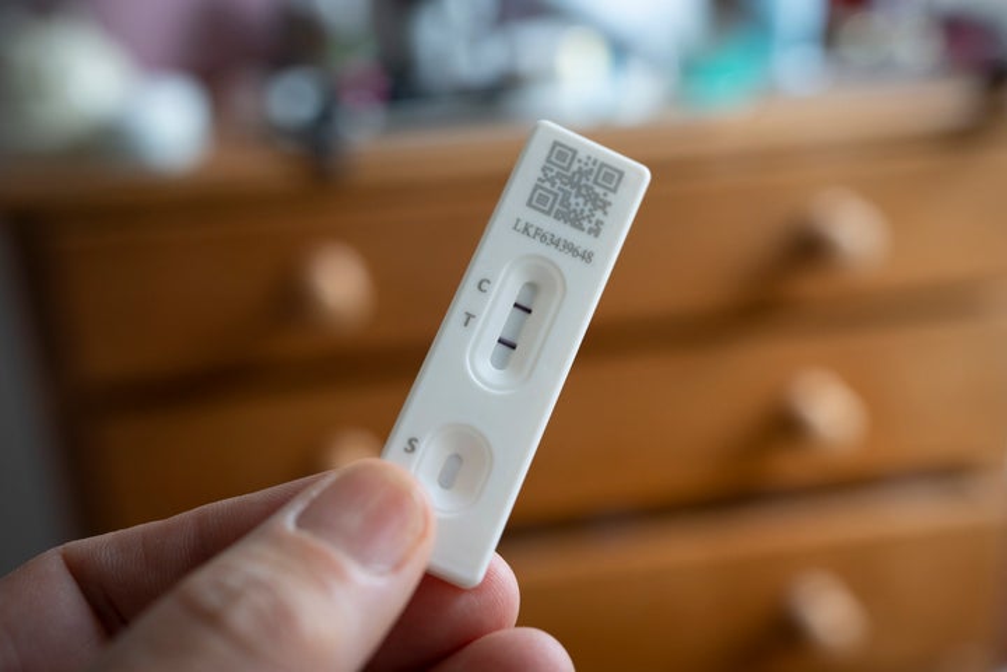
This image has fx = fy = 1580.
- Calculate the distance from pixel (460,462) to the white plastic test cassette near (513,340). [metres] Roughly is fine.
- 0.02 metres
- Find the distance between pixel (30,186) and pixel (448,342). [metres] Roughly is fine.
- 0.16 metres
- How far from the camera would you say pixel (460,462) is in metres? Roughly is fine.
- 0.23 metres
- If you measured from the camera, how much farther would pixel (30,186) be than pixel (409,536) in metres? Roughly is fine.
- 0.13 metres
